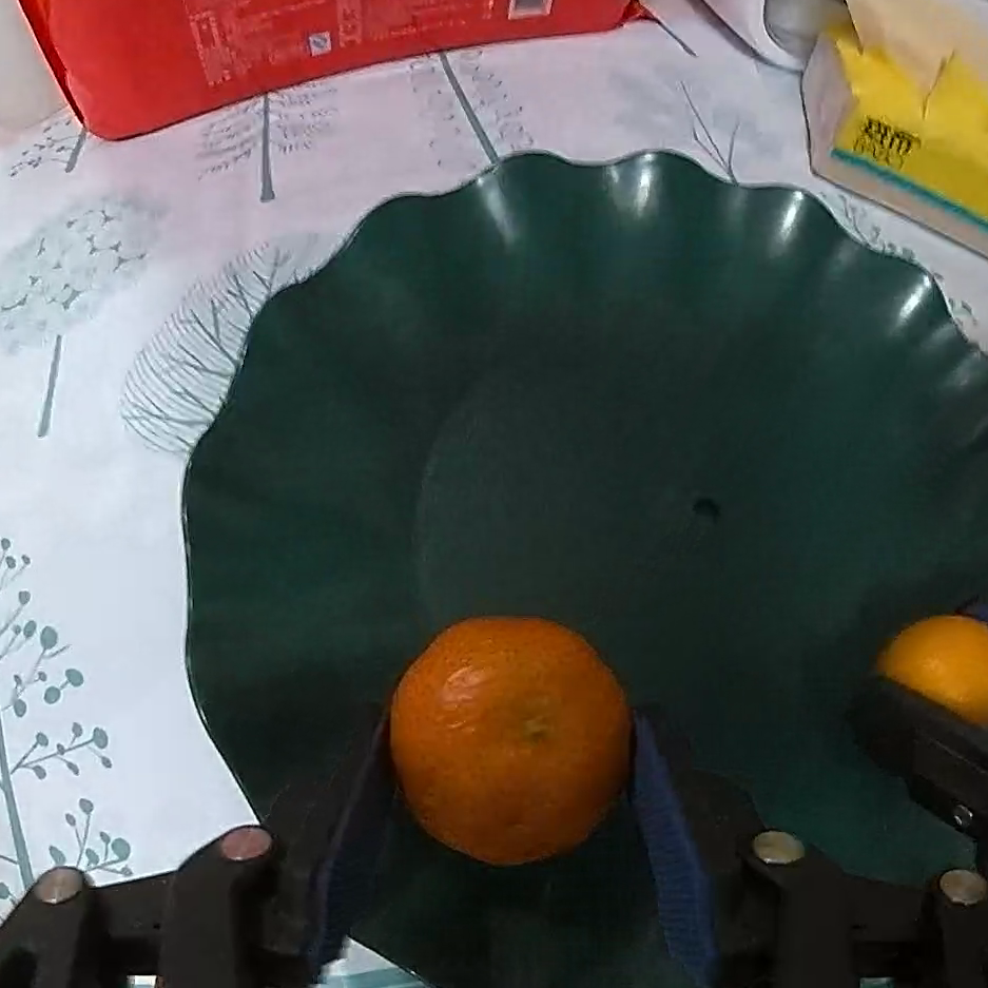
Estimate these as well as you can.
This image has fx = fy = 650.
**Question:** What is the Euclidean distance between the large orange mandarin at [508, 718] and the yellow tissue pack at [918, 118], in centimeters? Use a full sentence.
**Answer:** distance from the large orange mandarin at [508, 718] to the yellow tissue pack at [918, 118] is roughly 26.6 cm

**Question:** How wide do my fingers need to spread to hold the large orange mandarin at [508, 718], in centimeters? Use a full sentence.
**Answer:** Side to side, the width of the large orange mandarin at [508, 718] is about 4.1 cm.

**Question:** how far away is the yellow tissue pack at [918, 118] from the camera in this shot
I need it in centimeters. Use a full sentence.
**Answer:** The yellow tissue pack at [918, 118] is at a depth of 17.0 cm.

